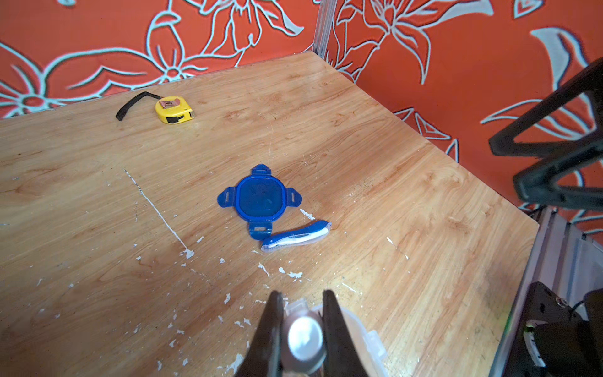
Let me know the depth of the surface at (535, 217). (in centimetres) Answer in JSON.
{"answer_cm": 45.4}
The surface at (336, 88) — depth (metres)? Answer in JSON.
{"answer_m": 0.586}
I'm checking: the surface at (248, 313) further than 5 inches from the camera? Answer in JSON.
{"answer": true}
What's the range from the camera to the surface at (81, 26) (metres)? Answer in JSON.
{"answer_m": 0.356}
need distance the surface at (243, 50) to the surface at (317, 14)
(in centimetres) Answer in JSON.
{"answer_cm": 27.0}
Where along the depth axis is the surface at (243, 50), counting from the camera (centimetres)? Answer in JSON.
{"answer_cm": 56.9}
